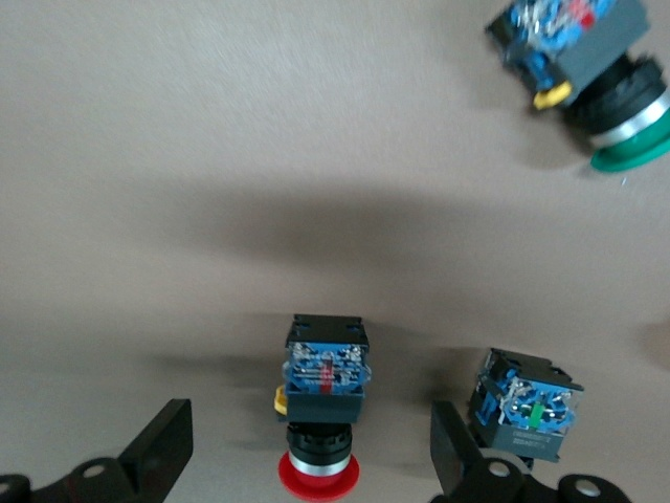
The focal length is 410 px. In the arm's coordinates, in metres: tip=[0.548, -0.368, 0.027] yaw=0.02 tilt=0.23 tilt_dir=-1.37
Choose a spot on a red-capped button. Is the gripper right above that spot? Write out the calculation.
Red-capped button: at (322, 398)
Going straight down, the gripper lands at: (313, 394)
Error right in the image: about 0.004 m
Error up in the image: about -0.002 m
Image right, in the arm's axes = (cos(yaw), sin(yaw)) = (cos(0.02), sin(0.02)) = (1.000, 0.020)
Image up, in the arm's axes = (-sin(yaw), cos(yaw)) = (-0.020, 1.000)
Move = error right * image right + error up * image up = 0.004 * (1.000, 0.020) + (-0.002) * (-0.020, 1.000) = (0.004, -0.002) m
New position = tip + move = (0.548, -0.368) + (0.004, -0.002) = (0.552, -0.370) m
Length of the move = sqrt(0.004^2 + (-0.002)^2) = 0.004 m
Lined up (within 0.02 m)? 0.004 < 0.02, so yes
